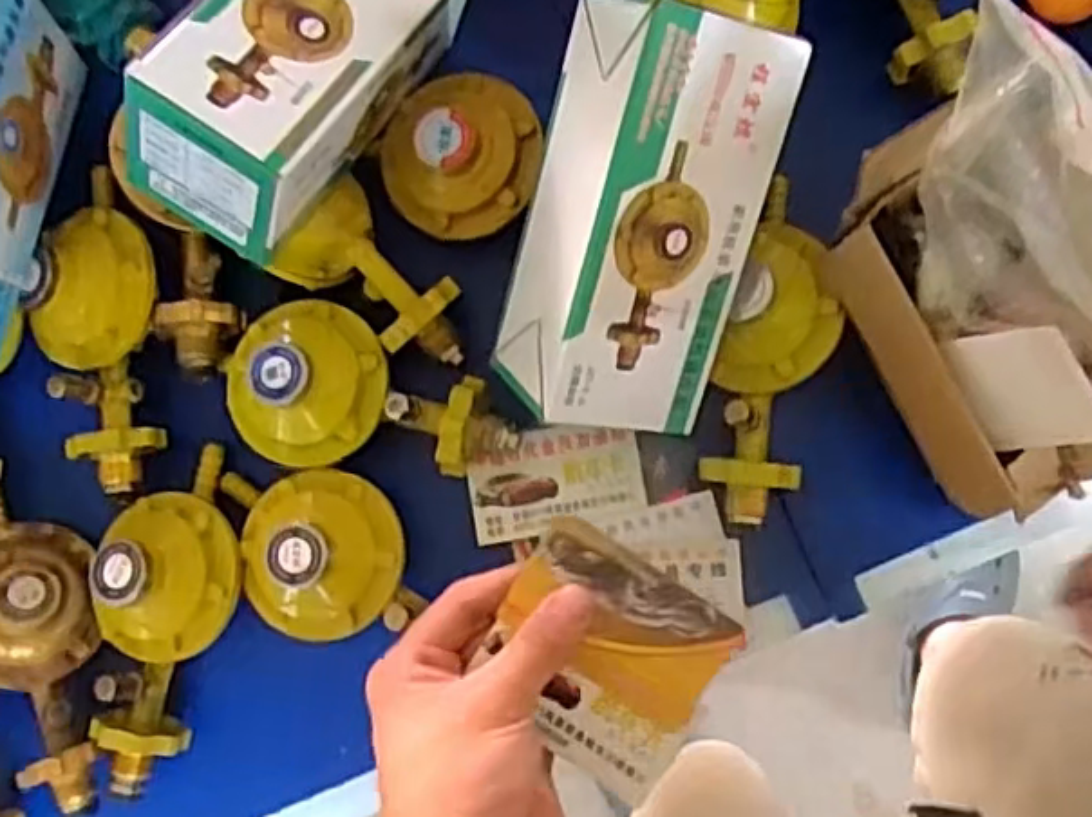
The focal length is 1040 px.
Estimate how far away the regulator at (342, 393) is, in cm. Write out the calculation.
Edges: (232, 422), (518, 435)
Actual span: about 14.2 cm
Span in pixels = sqrt((518 - 232)^2 + (435 - 422)^2) = 286 px
Distance = focal length * actual span / span in pixels = 1040 * 14.2 / 286 = 51.6 cm
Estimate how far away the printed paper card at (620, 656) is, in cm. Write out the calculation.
Edges: (510, 588), (692, 717)
Actual span: about 8.8 cm
Span in pixels = sqrt((692 - 510)^2 + (717 - 588)^2) = 223 px
Distance = focal length * actual span / span in pixels = 1040 * 8.8 / 223 = 41.0 cm
